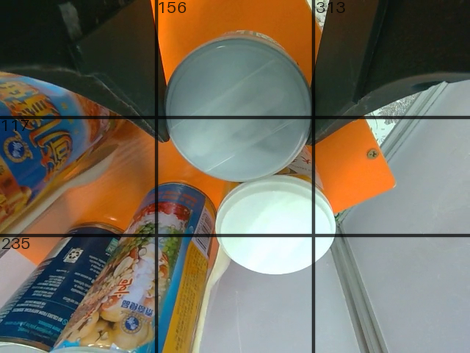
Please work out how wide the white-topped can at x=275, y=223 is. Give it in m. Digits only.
0.065

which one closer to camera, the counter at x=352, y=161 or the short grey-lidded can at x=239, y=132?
short grey-lidded can

